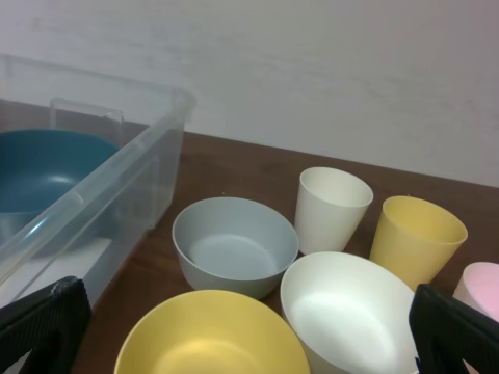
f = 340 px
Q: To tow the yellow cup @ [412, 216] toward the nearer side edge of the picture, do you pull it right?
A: yes
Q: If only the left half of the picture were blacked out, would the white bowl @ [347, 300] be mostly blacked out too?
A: no
